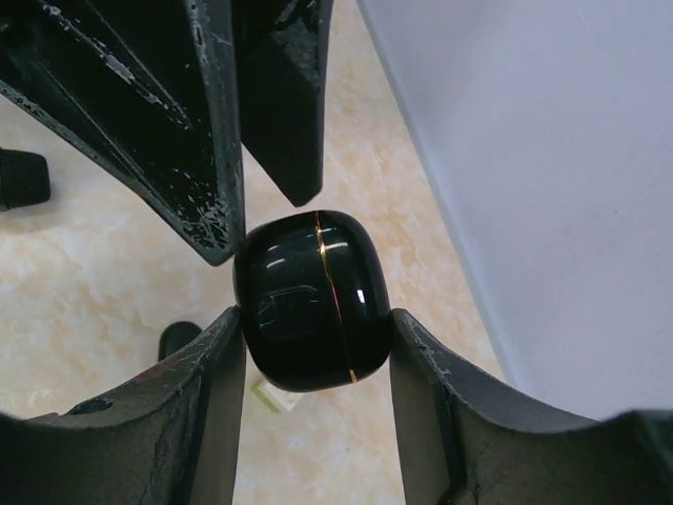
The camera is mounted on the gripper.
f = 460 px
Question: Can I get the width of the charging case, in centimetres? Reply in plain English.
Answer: That'd be about 4.3 cm.

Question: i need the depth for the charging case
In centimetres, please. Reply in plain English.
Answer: The charging case sits about 12.7 cm away.

